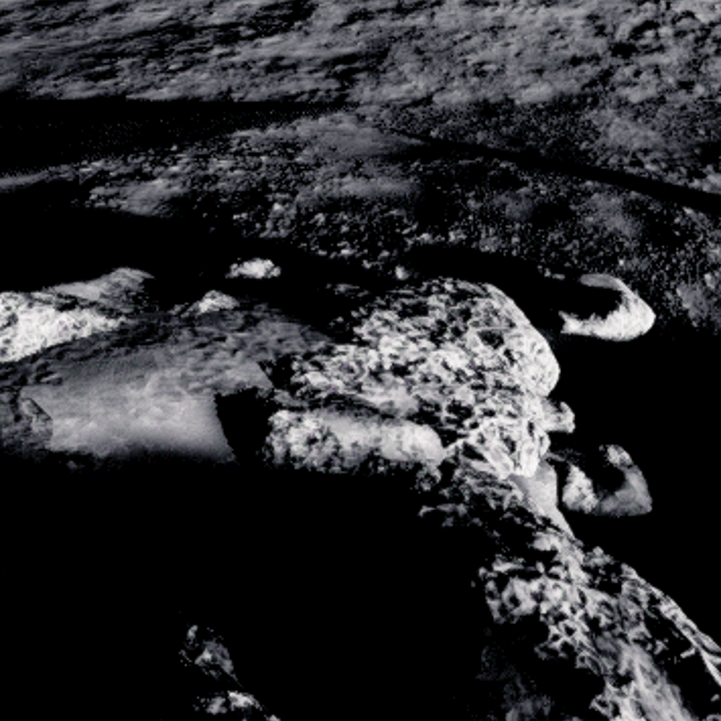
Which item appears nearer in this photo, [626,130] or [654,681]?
[654,681]

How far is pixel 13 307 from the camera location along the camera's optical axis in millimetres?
2294

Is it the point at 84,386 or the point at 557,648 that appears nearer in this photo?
the point at 557,648

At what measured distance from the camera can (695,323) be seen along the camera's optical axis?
14.4 feet

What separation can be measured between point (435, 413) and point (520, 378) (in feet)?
2.12

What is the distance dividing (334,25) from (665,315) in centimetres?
973

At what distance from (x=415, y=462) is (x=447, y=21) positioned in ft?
41.0

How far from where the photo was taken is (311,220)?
5.11 m

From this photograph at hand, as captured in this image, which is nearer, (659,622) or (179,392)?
(659,622)

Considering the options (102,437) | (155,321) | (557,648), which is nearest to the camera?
(557,648)

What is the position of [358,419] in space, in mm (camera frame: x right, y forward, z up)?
(6, 2238, -192)

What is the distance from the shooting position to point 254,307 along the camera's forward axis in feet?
9.32

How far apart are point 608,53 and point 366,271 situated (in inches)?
395

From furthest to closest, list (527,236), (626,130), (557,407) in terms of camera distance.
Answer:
(626,130) → (527,236) → (557,407)

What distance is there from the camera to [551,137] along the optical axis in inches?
316

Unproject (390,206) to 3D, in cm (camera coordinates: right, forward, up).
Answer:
(29, 564, 137)

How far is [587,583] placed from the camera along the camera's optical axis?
1.68 m

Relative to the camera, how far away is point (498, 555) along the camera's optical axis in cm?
166

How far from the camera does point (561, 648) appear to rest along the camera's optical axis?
1.40 meters

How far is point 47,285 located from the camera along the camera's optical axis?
2606 millimetres

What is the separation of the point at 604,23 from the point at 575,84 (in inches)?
168

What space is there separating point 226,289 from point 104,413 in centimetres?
112

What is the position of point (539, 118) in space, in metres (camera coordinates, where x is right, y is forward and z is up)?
(2.55, 8.76, 3.44)
